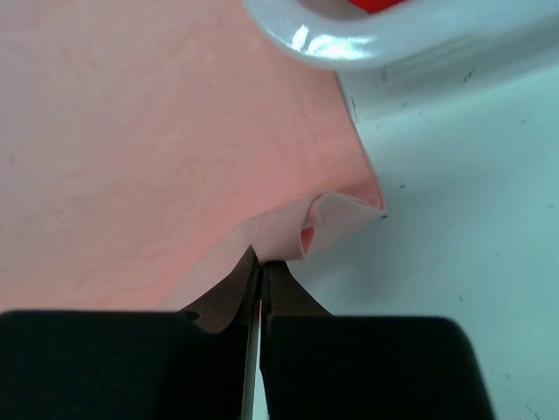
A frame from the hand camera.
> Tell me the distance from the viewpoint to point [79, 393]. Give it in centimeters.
2.9 centimeters from the camera.
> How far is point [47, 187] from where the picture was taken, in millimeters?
Roughly 256 millimeters from the viewpoint.
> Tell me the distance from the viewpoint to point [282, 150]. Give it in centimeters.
Depth: 21.8 centimeters.
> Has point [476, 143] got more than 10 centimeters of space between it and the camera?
Yes.
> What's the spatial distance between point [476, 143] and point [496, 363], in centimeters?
Approximately 14.9 centimeters.
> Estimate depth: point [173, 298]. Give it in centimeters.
Close to 25.3 centimeters.
